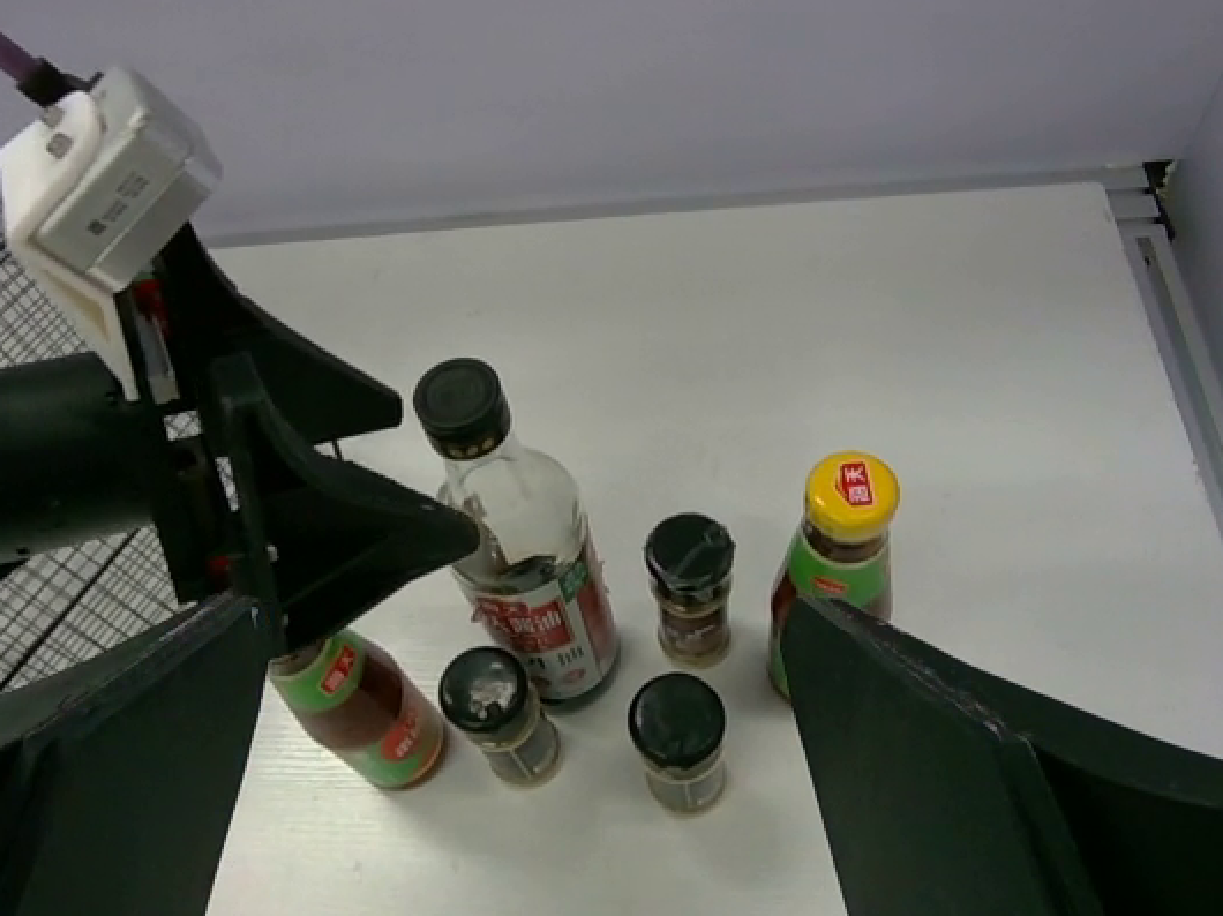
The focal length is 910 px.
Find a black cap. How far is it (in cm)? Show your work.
Position in the image: (674, 721)
Opposite edges: (650, 681), (703, 760)
Size in pixels = √((703 − 650)² + (760 − 681)²) = 95 px
Physical size ≈ 3.9 cm
Depth = focal length × physical size ÷ size in pixels = 910 × 3.9 ÷ 95 = 37.4 cm
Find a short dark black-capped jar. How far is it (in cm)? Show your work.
Position in the image: (490, 700)
Opposite edges: (476, 741), (534, 688)
Size in pixels = √((534 − 476)² + (741 − 688)²) = 79 px
Physical size ≈ 3.5 cm
Depth = focal length × physical size ÷ size in pixels = 910 × 3.5 ÷ 79 = 40.3 cm
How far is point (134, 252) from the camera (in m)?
0.218
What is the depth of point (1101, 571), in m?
0.481
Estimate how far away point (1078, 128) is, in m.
0.625
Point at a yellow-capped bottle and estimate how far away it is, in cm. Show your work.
Position in the image: (838, 559)
Opposite edges: (782, 571), (888, 578)
Size in pixels = √((888 − 782)² + (578 − 571)²) = 106 px
Physical size ≈ 4.1 cm
Depth = focal length × physical size ÷ size in pixels = 910 × 4.1 ÷ 106 = 35.2 cm
